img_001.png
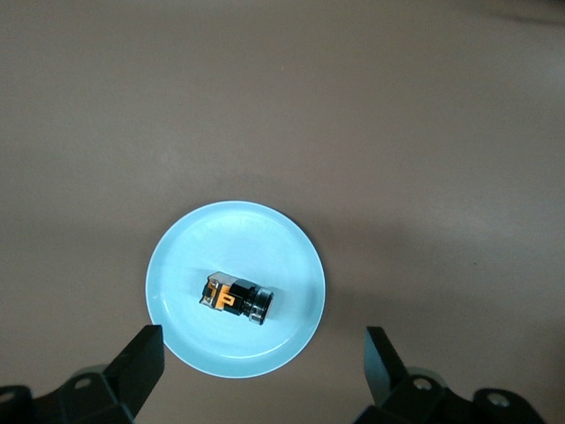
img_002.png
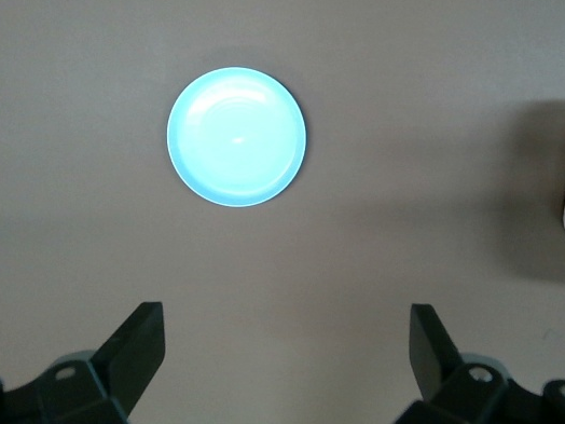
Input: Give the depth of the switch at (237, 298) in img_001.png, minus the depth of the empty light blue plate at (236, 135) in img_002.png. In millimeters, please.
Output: -238
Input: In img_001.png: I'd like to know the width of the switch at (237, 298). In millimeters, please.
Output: 34
